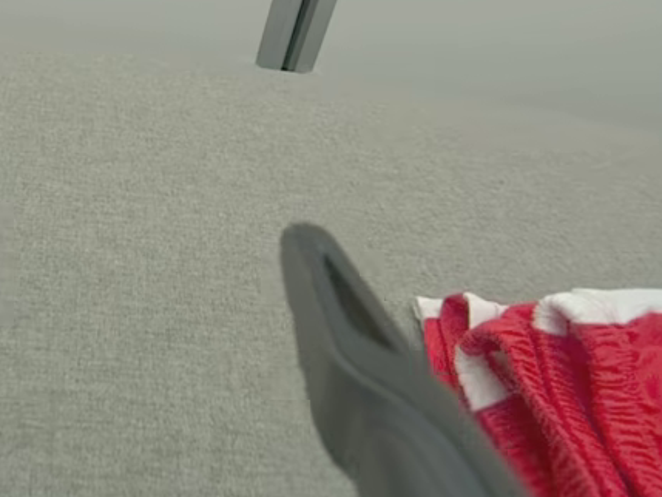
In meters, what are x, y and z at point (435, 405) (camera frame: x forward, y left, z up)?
(0.079, -0.010, -0.015)

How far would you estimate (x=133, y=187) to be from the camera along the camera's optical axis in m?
0.31

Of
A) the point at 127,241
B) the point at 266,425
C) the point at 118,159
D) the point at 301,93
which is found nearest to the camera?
the point at 266,425

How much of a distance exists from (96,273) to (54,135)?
0.10m

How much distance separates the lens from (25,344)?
0.23 meters

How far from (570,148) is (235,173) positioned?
22.7cm

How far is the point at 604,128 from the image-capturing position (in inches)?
20.92

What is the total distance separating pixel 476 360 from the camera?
258mm

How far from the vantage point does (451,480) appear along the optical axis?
7.3cm

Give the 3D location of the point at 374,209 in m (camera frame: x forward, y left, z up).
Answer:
(0.351, -0.018, 0.018)

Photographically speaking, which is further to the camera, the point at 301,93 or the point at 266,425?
the point at 301,93

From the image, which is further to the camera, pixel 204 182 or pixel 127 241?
pixel 204 182

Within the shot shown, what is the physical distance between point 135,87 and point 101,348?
20.1 cm

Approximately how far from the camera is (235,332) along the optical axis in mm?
264

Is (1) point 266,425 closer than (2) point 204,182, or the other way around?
(1) point 266,425

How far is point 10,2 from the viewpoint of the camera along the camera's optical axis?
68.0cm

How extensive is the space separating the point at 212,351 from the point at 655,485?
5.09 inches

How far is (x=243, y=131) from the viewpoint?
383 millimetres

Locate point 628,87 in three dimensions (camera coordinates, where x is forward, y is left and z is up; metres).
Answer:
(0.886, -0.313, 0.176)

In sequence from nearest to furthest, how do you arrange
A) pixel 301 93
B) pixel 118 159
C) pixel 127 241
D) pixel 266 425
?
1. pixel 266 425
2. pixel 127 241
3. pixel 118 159
4. pixel 301 93

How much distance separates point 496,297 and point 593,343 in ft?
0.26

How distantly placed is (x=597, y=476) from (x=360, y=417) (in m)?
0.17

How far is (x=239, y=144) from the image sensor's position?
37.0 centimetres
